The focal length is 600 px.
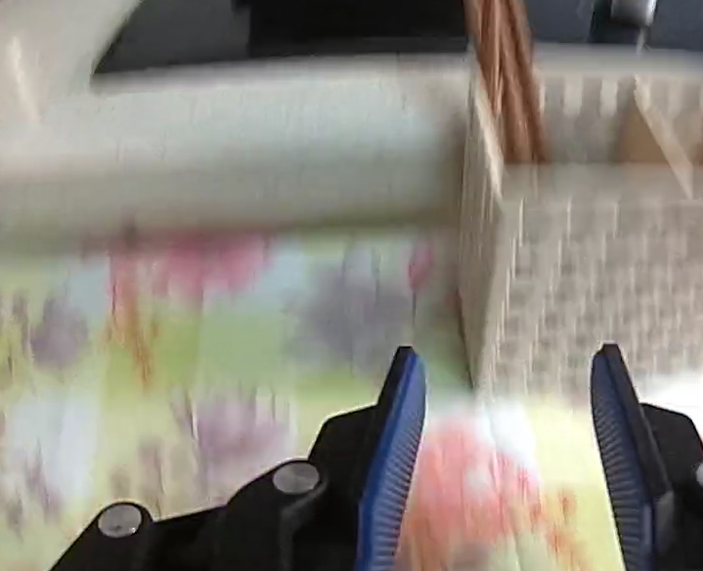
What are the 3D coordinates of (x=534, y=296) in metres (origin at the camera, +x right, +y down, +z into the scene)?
(0.070, 0.005, 0.225)

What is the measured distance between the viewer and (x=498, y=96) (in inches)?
8.88

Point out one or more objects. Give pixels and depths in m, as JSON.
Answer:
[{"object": "white utensil holder", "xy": [609, 258], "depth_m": 0.206}]

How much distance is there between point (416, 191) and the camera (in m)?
0.30

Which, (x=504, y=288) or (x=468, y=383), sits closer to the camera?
(x=504, y=288)

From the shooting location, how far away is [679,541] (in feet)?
0.23

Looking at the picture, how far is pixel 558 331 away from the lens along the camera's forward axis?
245 millimetres

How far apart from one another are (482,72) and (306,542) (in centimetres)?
19.4

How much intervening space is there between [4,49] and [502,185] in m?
0.41

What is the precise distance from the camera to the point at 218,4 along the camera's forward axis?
37.8 centimetres

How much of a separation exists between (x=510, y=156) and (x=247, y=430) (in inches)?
7.23

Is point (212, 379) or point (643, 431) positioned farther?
point (212, 379)

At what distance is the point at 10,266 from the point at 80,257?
0.206 feet

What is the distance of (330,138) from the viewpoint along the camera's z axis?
0.28 meters

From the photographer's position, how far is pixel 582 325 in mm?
241

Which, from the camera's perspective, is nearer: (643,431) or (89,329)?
(643,431)

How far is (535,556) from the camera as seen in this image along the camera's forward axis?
24.3 centimetres

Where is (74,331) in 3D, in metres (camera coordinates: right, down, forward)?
(-0.172, 0.032, 0.343)
